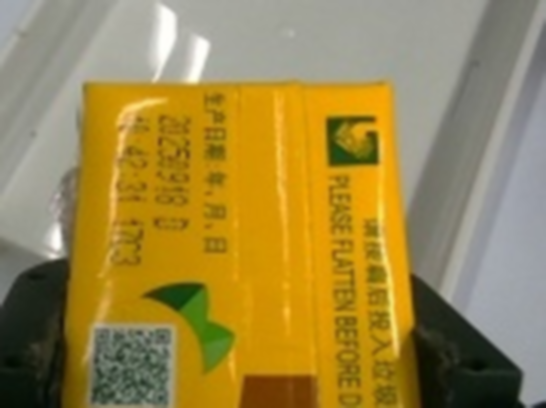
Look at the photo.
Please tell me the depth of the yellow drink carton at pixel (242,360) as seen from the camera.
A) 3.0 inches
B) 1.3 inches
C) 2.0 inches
A
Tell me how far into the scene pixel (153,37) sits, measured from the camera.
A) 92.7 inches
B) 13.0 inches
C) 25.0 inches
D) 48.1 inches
B
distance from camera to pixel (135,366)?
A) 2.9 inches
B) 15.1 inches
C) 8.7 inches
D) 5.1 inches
A
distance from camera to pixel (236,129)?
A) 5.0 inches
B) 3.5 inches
B
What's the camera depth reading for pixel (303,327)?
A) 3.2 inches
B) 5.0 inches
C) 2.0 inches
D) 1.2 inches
A
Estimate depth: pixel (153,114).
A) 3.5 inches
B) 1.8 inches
A
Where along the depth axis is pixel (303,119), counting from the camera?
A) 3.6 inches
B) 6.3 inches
A
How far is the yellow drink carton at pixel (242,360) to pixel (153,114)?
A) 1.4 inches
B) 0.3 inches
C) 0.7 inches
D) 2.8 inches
A
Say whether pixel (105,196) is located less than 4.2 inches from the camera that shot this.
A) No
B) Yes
B
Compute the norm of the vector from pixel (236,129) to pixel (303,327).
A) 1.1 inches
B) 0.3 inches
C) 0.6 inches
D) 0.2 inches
A
